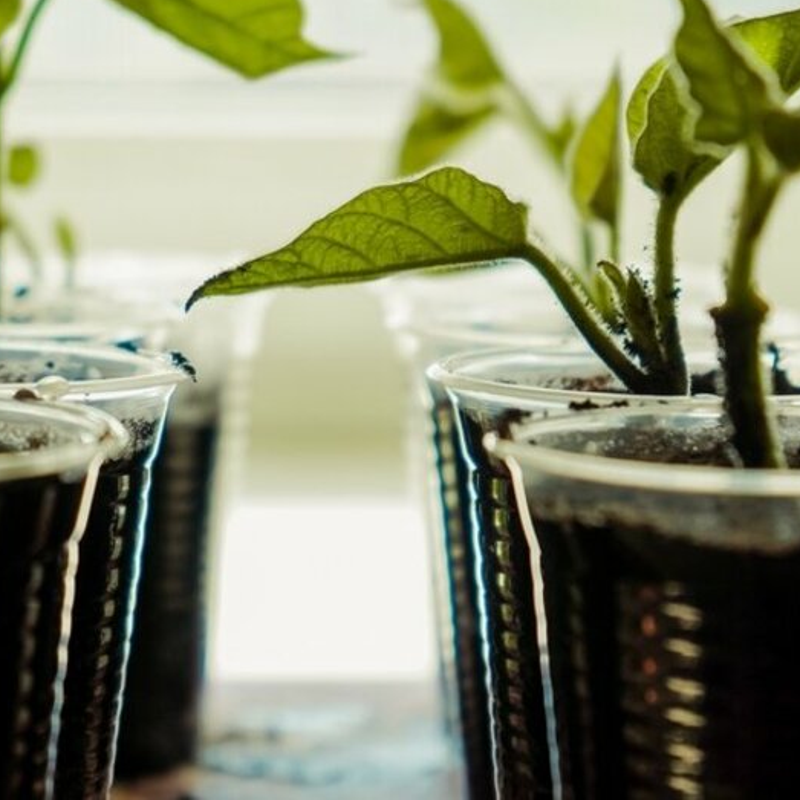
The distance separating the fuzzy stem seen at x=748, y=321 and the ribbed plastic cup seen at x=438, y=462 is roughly 0.119 m.
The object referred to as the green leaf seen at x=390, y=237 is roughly 0.047 m long.
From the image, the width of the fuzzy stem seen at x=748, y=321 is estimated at 0.006 m.
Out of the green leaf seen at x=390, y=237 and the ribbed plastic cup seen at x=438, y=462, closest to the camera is the green leaf.
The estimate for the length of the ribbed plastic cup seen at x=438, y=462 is 0.095 m.
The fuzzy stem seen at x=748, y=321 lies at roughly 0.294 m from the camera.
